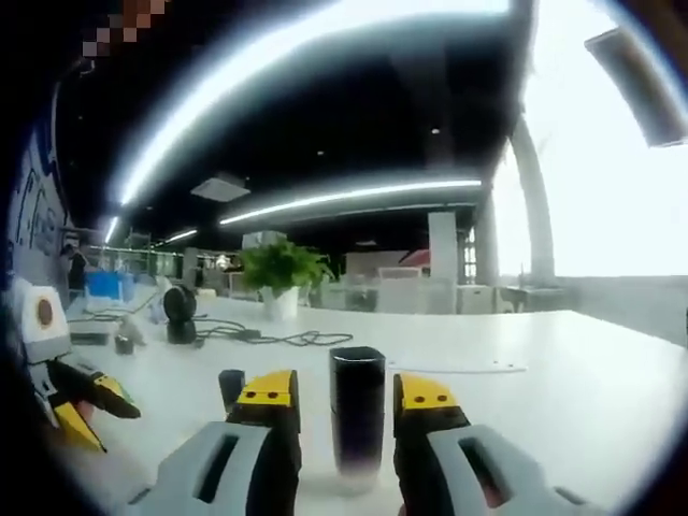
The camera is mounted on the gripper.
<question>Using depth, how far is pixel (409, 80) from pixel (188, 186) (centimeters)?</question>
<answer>I get 395.9 centimeters.</answer>
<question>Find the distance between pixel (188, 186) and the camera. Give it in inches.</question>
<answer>I'd estimate 126.8 inches.</answer>
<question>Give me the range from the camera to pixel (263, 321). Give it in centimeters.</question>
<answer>About 74.4 centimeters.</answer>
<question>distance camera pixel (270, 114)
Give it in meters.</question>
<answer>Roughly 2.059 meters from the viewpoint.</answer>
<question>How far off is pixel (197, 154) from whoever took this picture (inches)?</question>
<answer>Looks like 96.8 inches.</answer>
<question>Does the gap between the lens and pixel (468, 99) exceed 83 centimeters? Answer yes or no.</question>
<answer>yes</answer>
